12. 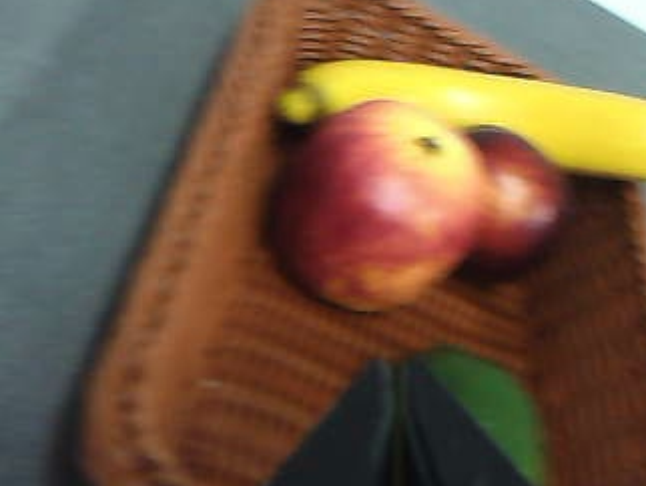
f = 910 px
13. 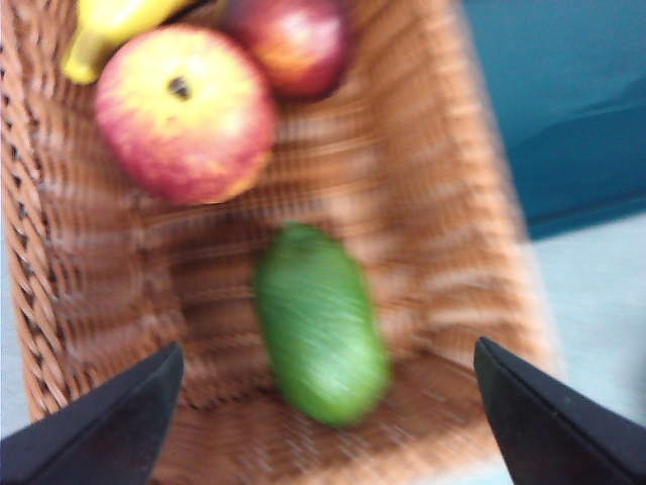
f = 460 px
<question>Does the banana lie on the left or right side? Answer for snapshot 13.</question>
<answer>Left.</answer>
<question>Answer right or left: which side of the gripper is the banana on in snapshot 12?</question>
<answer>Right.</answer>
